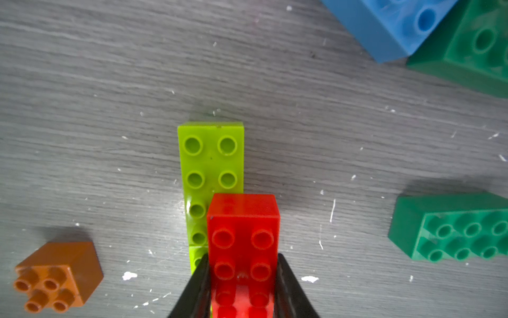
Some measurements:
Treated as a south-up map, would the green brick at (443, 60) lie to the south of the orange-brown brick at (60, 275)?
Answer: Yes
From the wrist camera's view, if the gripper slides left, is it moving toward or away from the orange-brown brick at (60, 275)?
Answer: Toward
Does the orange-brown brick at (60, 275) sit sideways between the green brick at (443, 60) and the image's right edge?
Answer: No
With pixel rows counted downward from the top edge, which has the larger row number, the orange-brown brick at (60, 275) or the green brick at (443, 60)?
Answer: The orange-brown brick
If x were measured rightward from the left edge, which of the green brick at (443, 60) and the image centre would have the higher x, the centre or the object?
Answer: The object
